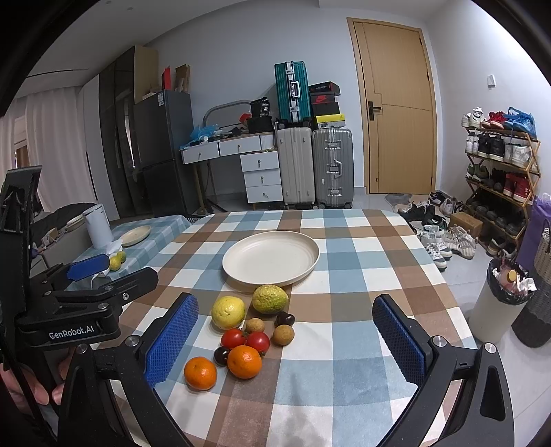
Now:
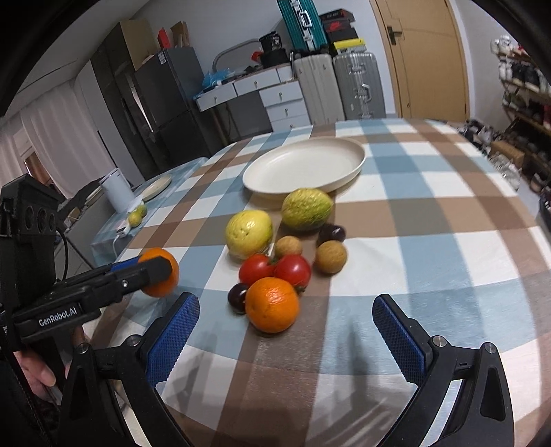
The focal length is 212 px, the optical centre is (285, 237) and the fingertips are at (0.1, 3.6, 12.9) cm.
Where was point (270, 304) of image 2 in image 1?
[245, 361]
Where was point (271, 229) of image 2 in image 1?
[244, 312]
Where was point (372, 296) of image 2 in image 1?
[310, 361]
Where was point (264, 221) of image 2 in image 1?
[241, 307]
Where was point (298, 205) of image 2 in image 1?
[264, 298]
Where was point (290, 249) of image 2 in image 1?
[257, 327]
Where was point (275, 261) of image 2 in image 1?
[246, 335]
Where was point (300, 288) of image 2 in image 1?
[262, 353]
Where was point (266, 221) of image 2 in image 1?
[241, 306]
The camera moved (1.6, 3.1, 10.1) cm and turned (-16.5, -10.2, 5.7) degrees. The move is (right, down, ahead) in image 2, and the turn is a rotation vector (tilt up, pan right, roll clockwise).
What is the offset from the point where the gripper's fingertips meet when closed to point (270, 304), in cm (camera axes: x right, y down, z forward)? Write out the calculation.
In image 1: (245, 361)
Lens distortion: too large to triangulate
Estimated depth ≈ 13.5 cm
Right of the camera = (x - centre x) × depth / focal length = (270 - 285) × 13.5 / 212 = -1.0 cm
Down from the camera = (y - centre y) × depth / focal length = (304 - 237) × 13.5 / 212 = 4.3 cm
From the fingertips = (right, down, depth) - fingertips = (-1.0, 4.3, 13.5) - (0.1, 3.6, 12.9) = (-1.1, 0.7, 0.6) cm
Is that point where the fingertips would close? yes
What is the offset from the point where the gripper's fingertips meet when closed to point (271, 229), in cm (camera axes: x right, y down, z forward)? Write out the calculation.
In image 1: (244, 312)
Lens distortion: too large to triangulate
Estimated depth ≈ 21.1 cm
Right of the camera = (x - centre x) × depth / focal length = (271 - 285) × 21.1 / 212 = -1.4 cm
Down from the camera = (y - centre y) × depth / focal length = (229 - 237) × 21.1 / 212 = -0.8 cm
From the fingertips = (right, down, depth) - fingertips = (-1.4, -0.8, 21.1) - (0.1, 3.6, 12.9) = (-1.5, -4.4, 8.2) cm
Is that point where the fingertips would close? no
